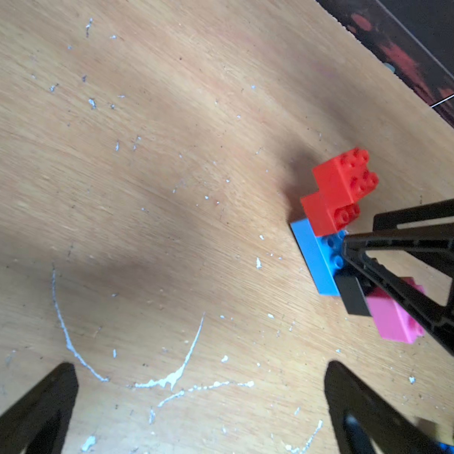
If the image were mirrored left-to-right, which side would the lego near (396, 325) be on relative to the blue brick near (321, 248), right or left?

Left

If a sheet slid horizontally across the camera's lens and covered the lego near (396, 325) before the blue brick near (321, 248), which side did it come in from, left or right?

Right

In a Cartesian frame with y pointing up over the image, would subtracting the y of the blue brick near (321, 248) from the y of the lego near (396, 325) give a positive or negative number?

Negative

